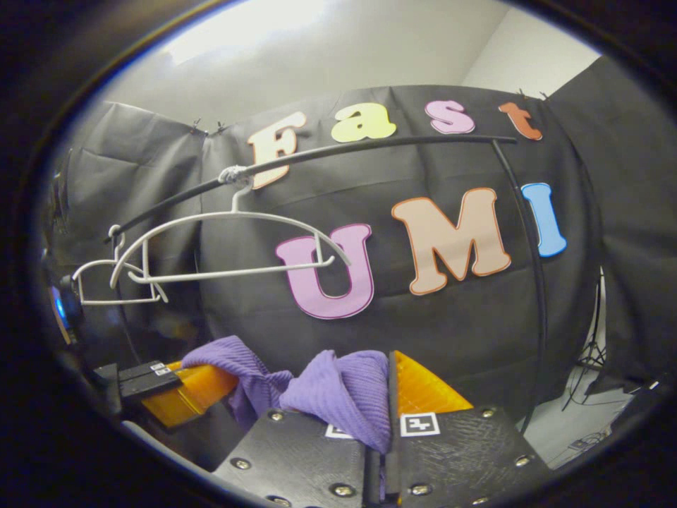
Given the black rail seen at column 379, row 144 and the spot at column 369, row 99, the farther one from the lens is the spot at column 369, row 99.
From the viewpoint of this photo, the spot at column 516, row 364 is 50 cm away.
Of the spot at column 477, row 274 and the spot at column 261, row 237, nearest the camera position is the spot at column 477, row 274.
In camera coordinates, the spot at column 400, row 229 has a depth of 64 cm.
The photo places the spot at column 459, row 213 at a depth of 60 cm.
